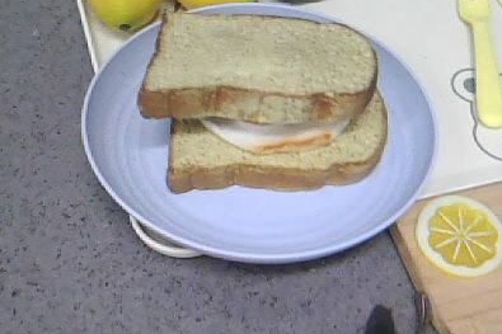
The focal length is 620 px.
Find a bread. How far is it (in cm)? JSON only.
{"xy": [254, 67], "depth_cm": 37.2}
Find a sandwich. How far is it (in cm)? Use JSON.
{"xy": [272, 99], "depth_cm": 35.7}
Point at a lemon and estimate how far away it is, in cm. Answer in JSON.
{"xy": [460, 235], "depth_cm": 38.7}
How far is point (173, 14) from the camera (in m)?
0.411
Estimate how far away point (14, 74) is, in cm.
45.0
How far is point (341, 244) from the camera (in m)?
0.348
